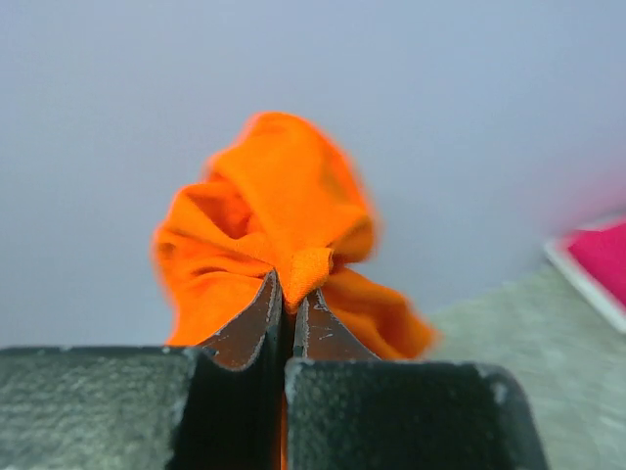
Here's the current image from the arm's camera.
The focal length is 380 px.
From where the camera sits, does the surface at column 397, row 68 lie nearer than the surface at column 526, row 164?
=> Yep.
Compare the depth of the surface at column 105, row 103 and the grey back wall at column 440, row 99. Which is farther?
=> The grey back wall at column 440, row 99.
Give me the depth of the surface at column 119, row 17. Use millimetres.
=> About 300 millimetres.
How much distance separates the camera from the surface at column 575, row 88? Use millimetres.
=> About 450 millimetres.
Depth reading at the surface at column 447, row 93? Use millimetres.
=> About 404 millimetres.
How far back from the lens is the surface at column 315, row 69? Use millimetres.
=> About 359 millimetres.
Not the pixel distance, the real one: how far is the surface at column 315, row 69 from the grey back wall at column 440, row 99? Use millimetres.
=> About 142 millimetres.
